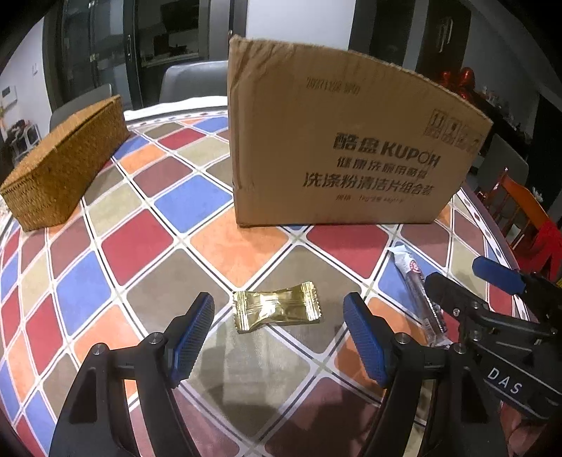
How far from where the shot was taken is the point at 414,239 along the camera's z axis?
0.663ft

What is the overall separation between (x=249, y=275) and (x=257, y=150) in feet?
0.301

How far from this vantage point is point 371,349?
0.075 m

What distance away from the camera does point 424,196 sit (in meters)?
0.176

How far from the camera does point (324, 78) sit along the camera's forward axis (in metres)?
0.093

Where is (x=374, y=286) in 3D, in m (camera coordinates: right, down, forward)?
(0.080, 0.040, 0.165)

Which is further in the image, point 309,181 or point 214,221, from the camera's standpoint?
point 214,221

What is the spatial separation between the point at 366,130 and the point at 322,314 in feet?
0.432

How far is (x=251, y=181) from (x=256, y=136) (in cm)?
3.6

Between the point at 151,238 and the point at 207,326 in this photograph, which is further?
the point at 151,238

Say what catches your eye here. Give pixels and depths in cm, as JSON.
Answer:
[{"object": "gold candy", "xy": [276, 310], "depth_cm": 14.2}]

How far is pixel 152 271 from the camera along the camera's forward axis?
0.157m

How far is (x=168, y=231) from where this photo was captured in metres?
0.184

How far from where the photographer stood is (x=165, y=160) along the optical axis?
10.21 inches

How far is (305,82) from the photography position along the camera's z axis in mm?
95

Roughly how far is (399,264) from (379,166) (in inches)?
3.46

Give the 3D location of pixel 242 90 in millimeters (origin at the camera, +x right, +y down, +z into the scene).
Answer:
(-19, -81, 96)

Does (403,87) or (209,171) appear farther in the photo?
(209,171)
